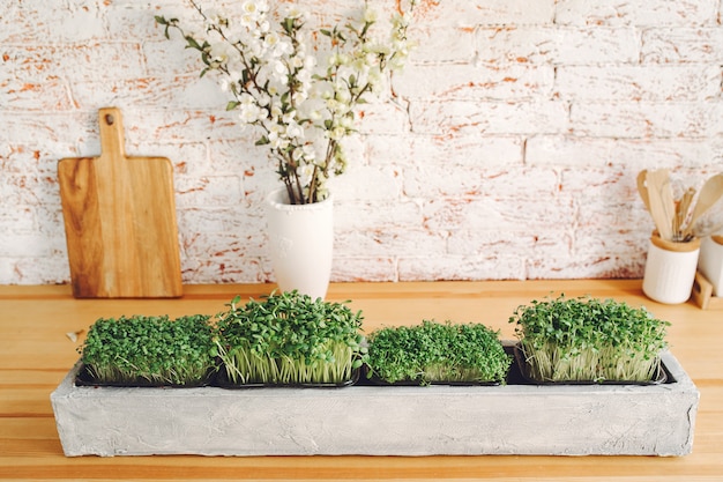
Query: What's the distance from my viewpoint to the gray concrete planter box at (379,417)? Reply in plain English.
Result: The depth is 1.16 meters.
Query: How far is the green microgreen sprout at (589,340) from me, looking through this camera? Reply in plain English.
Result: That's 1.15 meters.
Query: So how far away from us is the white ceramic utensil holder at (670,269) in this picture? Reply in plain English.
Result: It's roughly 1.41 meters from the lens.
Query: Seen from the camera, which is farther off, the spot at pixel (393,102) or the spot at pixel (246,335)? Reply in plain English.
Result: the spot at pixel (393,102)
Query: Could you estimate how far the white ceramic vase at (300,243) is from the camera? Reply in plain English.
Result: Depth: 1.38 meters.
